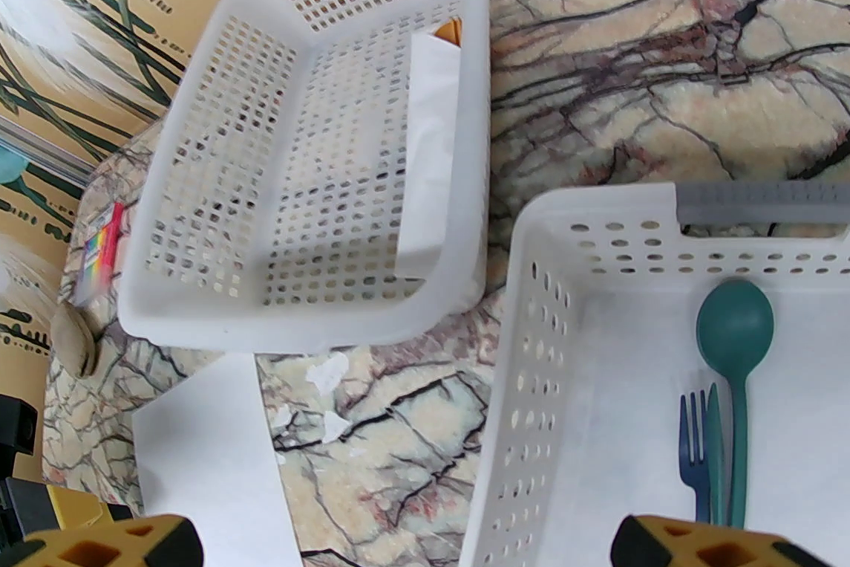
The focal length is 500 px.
the white basket at (265, 234) is the destination; in depth from the camera, the teal spoon at (736, 319) goes farther
With respect to the teal spoon at (736, 319), the fingertips show up on the left side of the frame.
For the teal spoon at (736, 319) to get to the white basket at (265, 234), it must be dragged across the image to the left.
